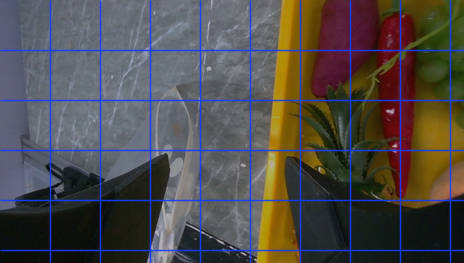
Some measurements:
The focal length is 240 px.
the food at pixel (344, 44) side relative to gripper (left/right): Right.
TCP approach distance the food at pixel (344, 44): 114 millimeters.
